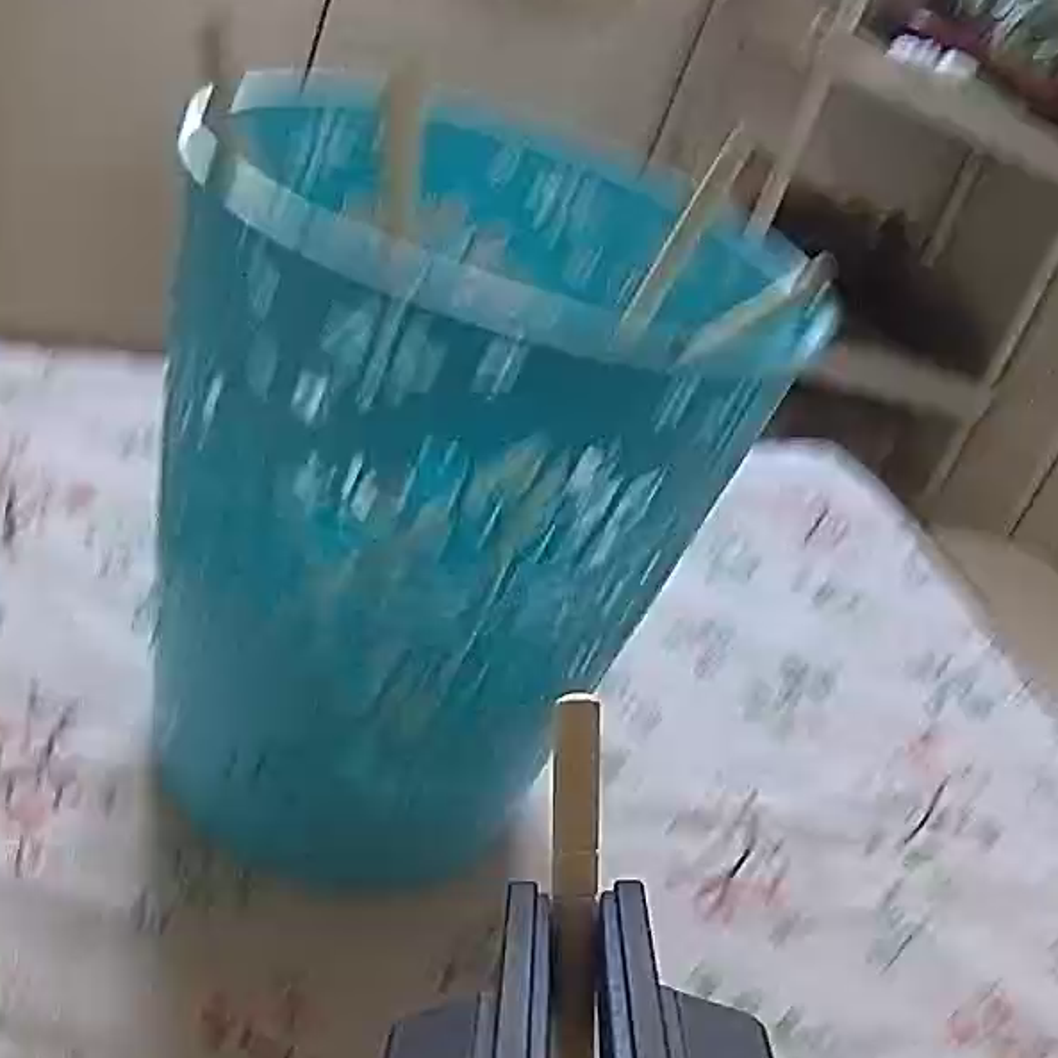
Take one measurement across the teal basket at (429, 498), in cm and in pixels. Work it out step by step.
Actual size ~ 10.8 cm
Edges: (161, 471), (711, 501)
Size in the image = sqrt((711 - 161)**2 + (501 - 471)**2) = 551 px
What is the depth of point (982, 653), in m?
0.450
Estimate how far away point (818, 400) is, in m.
1.114
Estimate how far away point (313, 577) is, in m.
0.196
